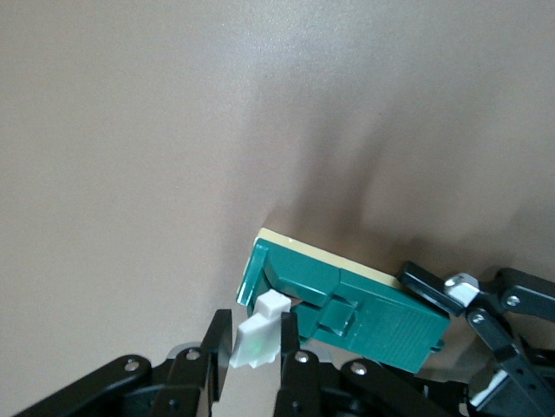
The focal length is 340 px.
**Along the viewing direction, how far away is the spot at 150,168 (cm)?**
21.1cm or so.

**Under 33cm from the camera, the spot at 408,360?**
yep

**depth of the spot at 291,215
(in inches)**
It's 8.2in away.

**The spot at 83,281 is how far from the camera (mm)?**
I'd say 246mm.

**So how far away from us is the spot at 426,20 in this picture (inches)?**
That's 6.5in.

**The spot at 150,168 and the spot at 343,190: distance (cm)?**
Around 12.1cm, point to point.

